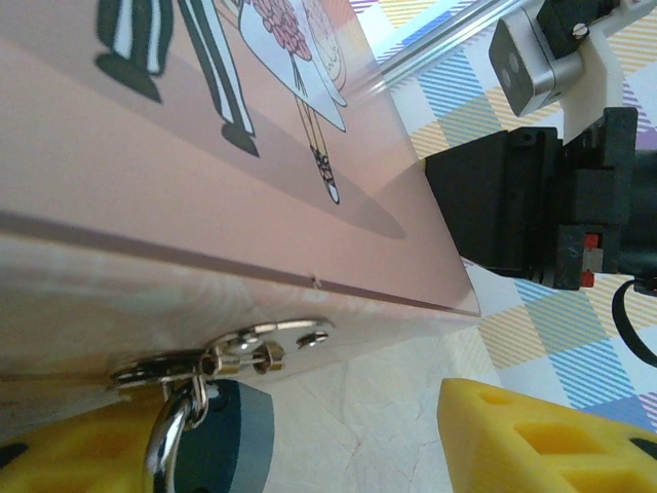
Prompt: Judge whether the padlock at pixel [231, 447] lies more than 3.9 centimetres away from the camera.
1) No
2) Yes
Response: 2

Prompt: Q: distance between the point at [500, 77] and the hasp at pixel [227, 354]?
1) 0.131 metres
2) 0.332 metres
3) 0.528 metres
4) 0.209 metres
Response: 4

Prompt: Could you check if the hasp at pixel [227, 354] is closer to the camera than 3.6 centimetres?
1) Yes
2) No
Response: 2

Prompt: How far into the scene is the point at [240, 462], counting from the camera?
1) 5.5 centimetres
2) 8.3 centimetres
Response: 2

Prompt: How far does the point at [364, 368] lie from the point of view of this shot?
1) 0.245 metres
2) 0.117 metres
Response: 1

